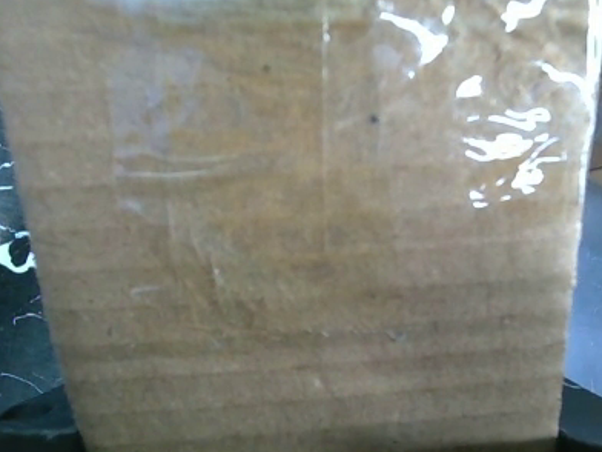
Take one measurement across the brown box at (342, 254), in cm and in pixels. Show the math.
True span: about 5.1 cm
Opposite edges: (37, 254), (575, 254)
Span in the image = 575 - 37 = 538 px
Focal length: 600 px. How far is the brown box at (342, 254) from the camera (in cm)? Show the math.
Distance from the camera = focal length * true span / span in the image = 600 * 5.1 / 538 = 5.7 cm
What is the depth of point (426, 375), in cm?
6.0
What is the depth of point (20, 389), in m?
0.317
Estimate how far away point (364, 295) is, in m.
0.057
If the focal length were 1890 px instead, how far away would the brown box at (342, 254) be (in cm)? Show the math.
Distance from the camera = focal length * true span / span in the image = 1890 * 5.1 / 538 = 17.9 cm
